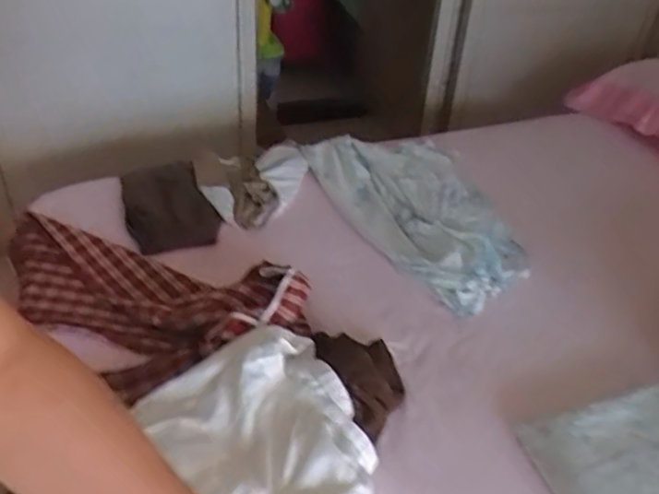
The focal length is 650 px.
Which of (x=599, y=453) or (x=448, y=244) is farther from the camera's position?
(x=448, y=244)

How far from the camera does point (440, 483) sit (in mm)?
929

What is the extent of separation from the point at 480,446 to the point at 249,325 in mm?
385

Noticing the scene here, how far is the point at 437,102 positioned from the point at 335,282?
103.1 cm

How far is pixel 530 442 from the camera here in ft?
3.090

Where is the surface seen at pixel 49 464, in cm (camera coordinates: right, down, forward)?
(-15.6, 12.2, 36.1)

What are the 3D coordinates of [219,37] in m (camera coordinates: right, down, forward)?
(-0.290, -0.552, 1.702)

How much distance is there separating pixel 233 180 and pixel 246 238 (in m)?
0.179

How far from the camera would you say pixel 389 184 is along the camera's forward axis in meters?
1.445

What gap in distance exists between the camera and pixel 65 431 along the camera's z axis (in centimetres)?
36.1

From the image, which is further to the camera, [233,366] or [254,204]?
[254,204]

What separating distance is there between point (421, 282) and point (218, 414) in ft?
1.612

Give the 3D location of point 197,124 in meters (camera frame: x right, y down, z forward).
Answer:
(-0.358, -0.333, 1.761)

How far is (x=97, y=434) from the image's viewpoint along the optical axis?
36.9 centimetres

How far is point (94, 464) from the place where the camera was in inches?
14.30

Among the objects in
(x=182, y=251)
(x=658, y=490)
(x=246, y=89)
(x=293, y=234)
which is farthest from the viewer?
(x=246, y=89)

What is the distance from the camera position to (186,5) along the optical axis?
160.4cm

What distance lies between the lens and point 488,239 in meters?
1.297

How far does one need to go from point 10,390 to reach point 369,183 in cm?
116.3

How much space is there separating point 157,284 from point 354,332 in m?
0.372

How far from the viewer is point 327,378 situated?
90.8cm

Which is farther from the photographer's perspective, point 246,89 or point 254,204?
point 246,89

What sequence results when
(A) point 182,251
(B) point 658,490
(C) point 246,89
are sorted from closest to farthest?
(B) point 658,490 < (A) point 182,251 < (C) point 246,89
